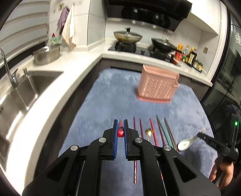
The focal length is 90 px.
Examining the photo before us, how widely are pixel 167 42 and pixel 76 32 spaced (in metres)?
0.927

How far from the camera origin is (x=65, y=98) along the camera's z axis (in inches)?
12.55

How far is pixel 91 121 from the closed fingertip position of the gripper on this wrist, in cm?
21.6

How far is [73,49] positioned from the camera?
2.241 feet

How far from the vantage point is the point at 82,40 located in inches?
25.10

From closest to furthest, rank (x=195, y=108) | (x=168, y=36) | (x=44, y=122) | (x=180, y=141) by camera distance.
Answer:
1. (x=44, y=122)
2. (x=180, y=141)
3. (x=195, y=108)
4. (x=168, y=36)

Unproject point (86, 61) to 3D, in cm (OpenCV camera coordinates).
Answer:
(-22.0, -23.6, 54.2)

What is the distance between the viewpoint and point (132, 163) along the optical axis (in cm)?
22.3

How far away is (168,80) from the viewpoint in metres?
0.341

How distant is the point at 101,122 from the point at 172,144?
276 millimetres

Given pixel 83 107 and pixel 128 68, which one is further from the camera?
pixel 128 68

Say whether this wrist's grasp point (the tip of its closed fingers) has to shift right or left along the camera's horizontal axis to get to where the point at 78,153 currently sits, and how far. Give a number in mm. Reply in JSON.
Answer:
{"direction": "left", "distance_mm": 32}

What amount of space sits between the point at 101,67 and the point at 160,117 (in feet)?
2.223

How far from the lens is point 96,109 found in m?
0.355

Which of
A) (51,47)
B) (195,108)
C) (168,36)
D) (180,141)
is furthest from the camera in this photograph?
(168,36)

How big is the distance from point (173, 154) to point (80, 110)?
353mm

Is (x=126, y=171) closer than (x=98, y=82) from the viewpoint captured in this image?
Yes

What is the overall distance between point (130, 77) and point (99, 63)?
34.4 cm

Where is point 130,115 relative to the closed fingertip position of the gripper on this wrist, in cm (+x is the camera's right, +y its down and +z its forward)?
(3.7, 3.2, 22.4)

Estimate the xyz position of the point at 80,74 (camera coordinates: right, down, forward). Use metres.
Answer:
(-0.197, -0.112, 0.416)

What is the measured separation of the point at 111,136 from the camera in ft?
0.267

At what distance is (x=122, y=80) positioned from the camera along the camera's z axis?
1.694ft

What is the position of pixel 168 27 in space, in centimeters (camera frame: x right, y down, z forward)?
(60.9, -90.3, 81.2)

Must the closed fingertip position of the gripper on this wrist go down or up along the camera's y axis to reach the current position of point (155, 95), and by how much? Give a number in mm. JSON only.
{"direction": "up", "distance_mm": 45}

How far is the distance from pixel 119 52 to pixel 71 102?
62.1 centimetres

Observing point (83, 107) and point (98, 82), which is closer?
point (83, 107)

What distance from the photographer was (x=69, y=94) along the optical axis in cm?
34.7
